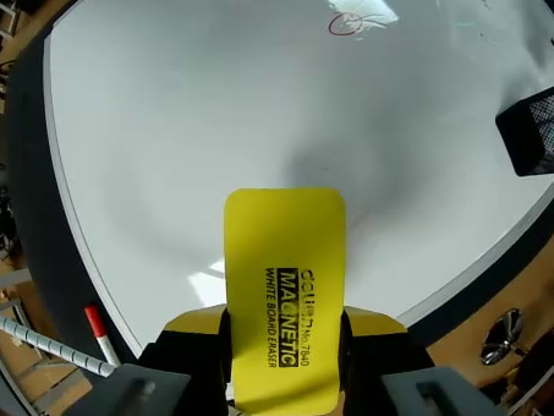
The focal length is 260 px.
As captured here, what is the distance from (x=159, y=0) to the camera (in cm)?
20.4

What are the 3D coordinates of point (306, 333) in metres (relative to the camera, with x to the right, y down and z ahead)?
(0.011, 0.047, 0.088)

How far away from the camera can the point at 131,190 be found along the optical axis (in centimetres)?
21.1

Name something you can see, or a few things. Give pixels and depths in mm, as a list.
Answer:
- eraser (285, 290): 90 mm

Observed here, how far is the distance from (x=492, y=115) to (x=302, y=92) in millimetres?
202

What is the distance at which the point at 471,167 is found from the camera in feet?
0.621

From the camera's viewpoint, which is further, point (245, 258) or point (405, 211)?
point (405, 211)

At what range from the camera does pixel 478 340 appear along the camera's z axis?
0.660 feet

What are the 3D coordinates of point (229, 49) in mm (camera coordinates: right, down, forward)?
(-45, -144, 200)

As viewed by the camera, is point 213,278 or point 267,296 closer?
point 267,296

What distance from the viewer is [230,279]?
91 mm

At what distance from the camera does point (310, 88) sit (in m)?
0.197

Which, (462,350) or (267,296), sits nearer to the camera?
(267,296)

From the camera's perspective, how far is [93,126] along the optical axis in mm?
213

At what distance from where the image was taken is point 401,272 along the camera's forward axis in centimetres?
19.8

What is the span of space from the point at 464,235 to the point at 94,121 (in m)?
0.386

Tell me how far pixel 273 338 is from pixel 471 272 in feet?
0.715

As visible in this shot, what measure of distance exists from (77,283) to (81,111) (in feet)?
0.641
